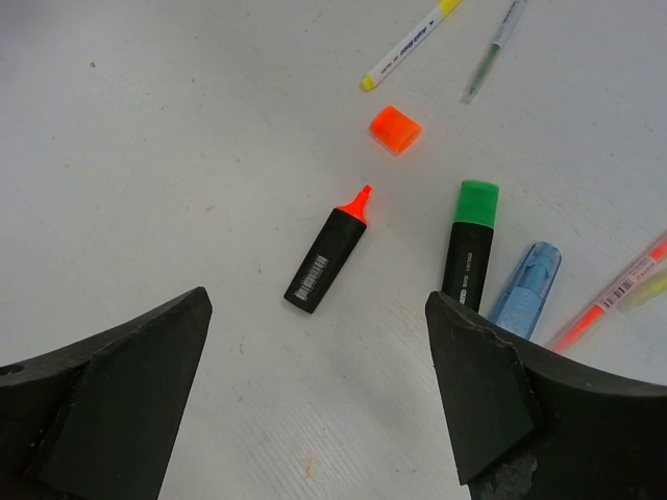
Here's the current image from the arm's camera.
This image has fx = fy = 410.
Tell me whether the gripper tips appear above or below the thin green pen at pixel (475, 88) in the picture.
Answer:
below
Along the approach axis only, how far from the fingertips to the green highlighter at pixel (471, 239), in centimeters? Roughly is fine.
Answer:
10 cm
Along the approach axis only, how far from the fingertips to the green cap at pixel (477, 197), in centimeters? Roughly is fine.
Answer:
13 cm
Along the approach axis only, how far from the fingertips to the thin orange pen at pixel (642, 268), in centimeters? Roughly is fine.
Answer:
8 cm
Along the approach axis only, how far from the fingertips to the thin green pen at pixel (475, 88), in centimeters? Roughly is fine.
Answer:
22 cm
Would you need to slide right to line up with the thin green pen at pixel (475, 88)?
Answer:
yes
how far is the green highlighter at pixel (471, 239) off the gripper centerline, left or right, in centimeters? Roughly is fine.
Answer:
right: 10 cm
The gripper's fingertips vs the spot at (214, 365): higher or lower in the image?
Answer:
higher
